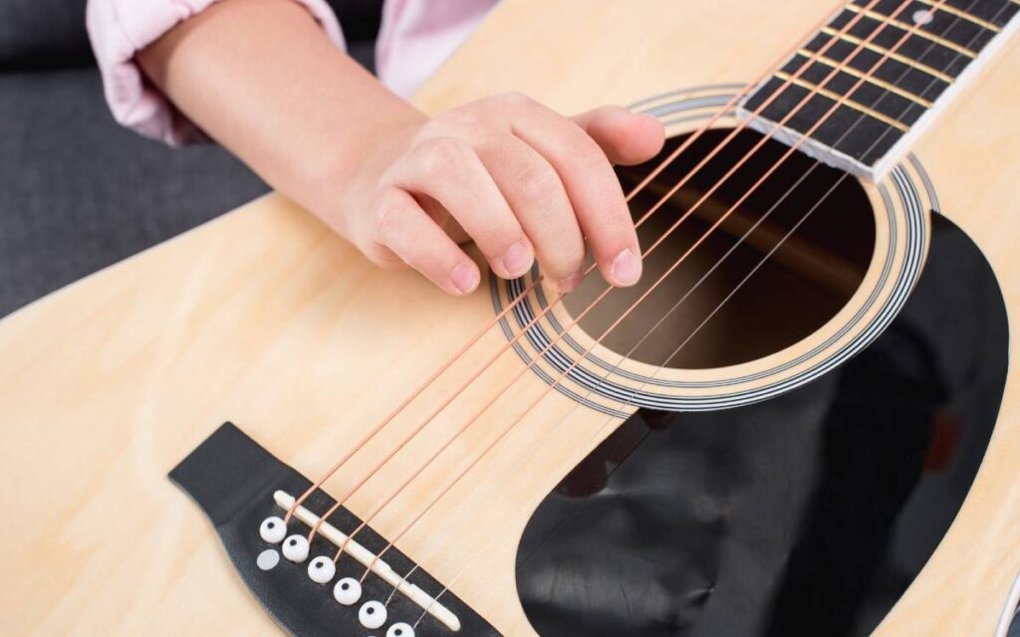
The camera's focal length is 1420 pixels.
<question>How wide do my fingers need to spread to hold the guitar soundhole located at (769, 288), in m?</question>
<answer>0.097 m.</answer>
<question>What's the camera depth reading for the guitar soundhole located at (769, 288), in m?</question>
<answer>0.439 m.</answer>
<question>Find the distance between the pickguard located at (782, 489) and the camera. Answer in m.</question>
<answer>0.386 m.</answer>
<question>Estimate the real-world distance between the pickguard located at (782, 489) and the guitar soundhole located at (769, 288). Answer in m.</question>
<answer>0.077 m.</answer>
